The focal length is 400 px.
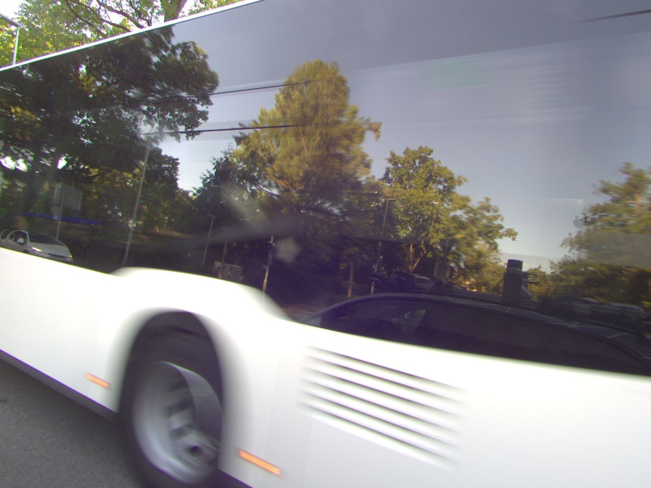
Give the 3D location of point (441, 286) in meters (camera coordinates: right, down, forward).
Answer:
(0.44, 0.16, 1.49)

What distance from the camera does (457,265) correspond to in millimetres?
1612

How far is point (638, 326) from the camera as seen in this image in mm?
1173

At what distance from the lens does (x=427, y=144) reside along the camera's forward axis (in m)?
1.62

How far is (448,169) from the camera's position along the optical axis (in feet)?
6.20

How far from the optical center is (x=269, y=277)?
5.02 metres

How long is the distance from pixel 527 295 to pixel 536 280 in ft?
0.19

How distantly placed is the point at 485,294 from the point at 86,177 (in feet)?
25.7

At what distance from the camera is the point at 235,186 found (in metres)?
5.56

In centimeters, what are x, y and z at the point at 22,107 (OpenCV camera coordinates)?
(-263, -114, 357)

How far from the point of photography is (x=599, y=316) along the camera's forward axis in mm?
1228

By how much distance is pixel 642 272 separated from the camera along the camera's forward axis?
4.39 ft

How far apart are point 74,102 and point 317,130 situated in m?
2.29

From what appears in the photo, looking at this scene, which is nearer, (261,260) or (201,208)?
(261,260)

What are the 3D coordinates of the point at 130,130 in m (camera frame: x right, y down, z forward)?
(-2.32, -1.30, 4.87)

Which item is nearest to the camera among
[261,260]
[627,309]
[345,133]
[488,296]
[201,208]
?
[627,309]

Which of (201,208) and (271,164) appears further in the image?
(201,208)

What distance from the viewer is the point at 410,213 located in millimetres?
1619

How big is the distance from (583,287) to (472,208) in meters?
0.43

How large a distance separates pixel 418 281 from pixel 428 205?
36 cm

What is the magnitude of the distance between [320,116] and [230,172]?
12.0 ft

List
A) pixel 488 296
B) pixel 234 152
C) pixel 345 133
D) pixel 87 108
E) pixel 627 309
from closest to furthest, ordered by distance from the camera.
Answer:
1. pixel 627 309
2. pixel 488 296
3. pixel 345 133
4. pixel 87 108
5. pixel 234 152

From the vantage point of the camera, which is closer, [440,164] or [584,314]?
[584,314]
